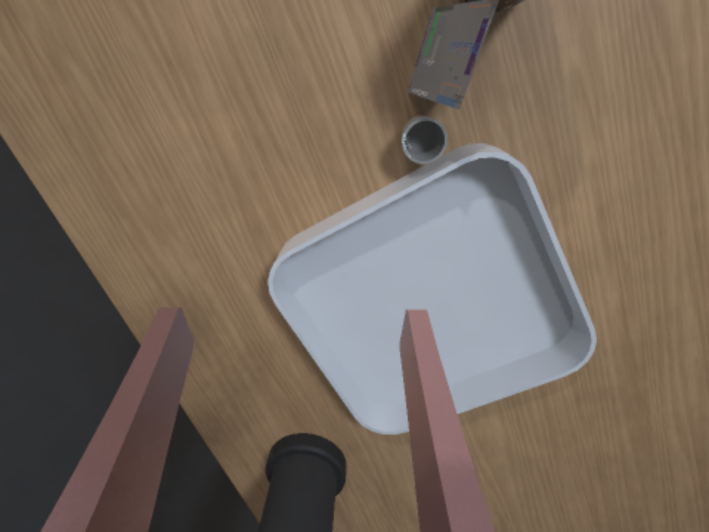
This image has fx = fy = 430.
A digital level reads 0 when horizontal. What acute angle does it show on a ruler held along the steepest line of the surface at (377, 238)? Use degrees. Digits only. 0
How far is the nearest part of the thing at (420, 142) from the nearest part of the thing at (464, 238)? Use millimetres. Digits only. 7
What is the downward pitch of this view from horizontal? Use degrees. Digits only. 66
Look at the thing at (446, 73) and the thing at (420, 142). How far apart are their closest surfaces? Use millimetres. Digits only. 11
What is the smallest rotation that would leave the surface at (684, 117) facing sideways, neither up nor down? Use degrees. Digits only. 90
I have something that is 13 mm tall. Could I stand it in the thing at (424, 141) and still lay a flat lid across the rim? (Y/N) Y
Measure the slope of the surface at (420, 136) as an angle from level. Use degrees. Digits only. 0
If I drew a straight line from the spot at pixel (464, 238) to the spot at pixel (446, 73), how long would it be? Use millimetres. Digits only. 141
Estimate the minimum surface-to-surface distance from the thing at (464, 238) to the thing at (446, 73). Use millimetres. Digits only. 38
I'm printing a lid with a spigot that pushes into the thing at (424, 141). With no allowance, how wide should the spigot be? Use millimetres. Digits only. 27
